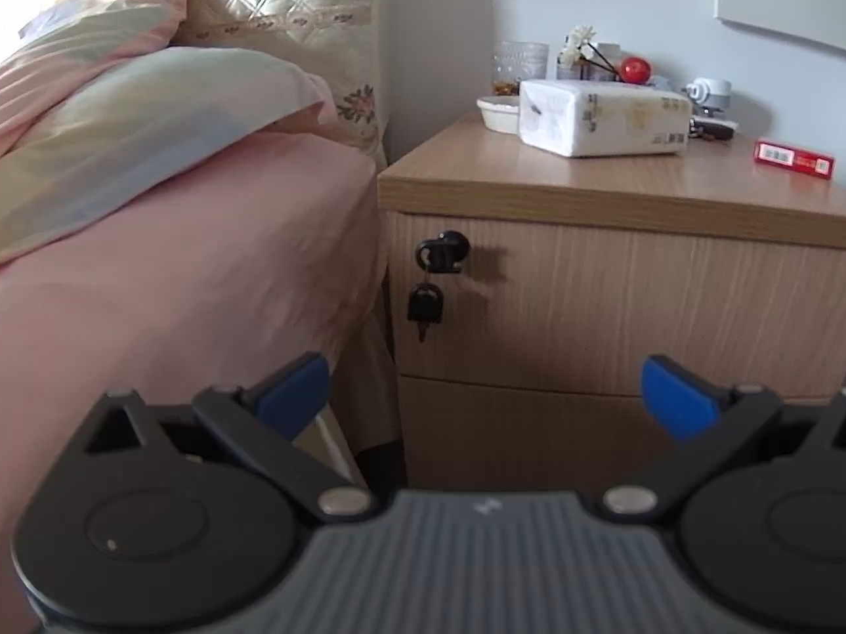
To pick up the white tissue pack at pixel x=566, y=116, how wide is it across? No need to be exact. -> 6 centimetres
